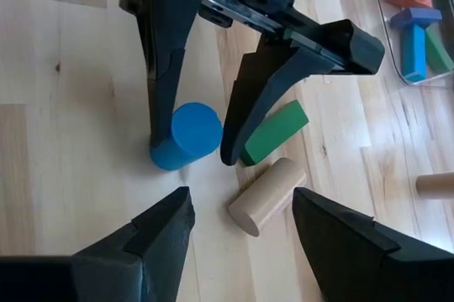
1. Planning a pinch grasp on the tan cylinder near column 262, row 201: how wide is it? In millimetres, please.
28 millimetres
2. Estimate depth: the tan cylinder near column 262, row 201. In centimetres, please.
19.6 centimetres
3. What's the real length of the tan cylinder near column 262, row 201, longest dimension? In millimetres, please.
64 millimetres
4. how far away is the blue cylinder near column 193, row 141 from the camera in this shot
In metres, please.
0.144 metres
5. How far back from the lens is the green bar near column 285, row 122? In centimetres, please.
23.4 centimetres
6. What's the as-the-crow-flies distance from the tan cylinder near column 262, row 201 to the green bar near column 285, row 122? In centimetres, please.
7.6 centimetres
